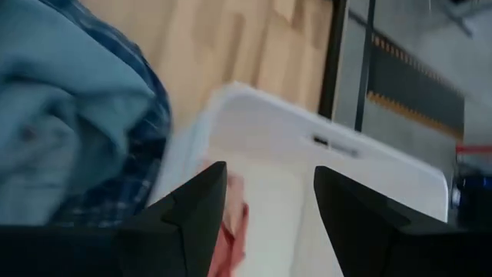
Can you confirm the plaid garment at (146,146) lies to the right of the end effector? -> No.
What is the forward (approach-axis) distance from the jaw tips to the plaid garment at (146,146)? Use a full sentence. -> The approach-axis offset between the TCP and the plaid garment at (146,146) is 16.0cm.
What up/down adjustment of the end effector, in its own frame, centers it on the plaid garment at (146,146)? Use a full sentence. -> The up/down offset of the plaid garment at (146,146) from the tool axis, in the gripper's frame, is 4.9cm down.
